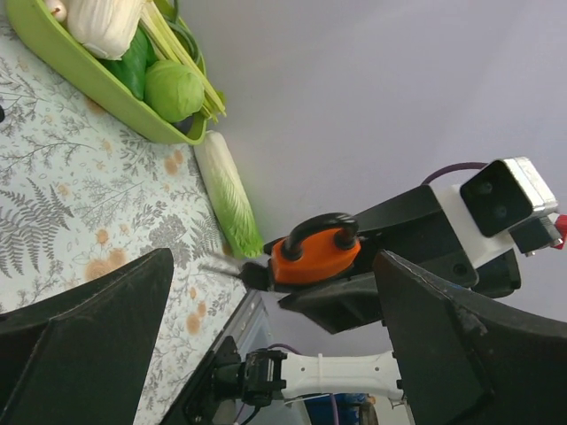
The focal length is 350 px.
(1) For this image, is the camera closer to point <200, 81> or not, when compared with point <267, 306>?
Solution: Yep.
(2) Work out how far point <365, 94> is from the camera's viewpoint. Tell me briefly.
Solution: Maybe 69.2 cm.
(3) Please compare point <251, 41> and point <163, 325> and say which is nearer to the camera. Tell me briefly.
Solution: Point <163, 325> is closer.
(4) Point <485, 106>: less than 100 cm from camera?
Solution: Yep.
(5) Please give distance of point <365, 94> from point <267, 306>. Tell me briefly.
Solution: I get 57.6 cm.
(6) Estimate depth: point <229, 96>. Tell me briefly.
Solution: Roughly 76.1 cm.
